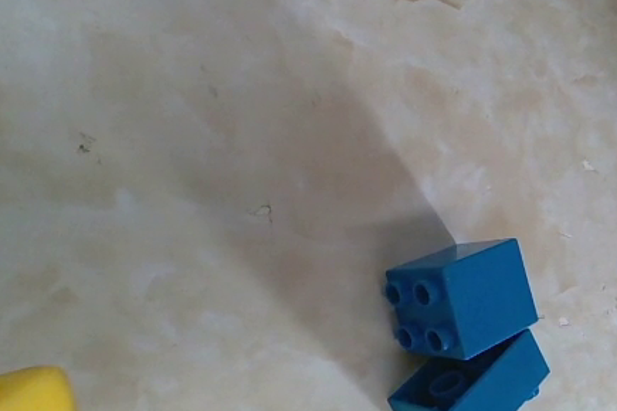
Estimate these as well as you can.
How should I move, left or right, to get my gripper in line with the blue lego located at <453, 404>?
Right.
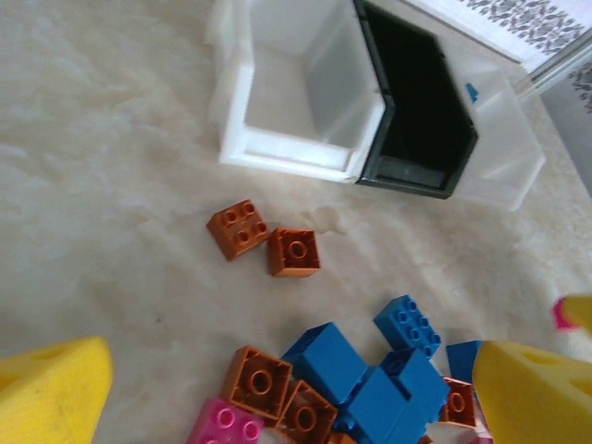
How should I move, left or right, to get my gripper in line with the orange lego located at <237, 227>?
Left.
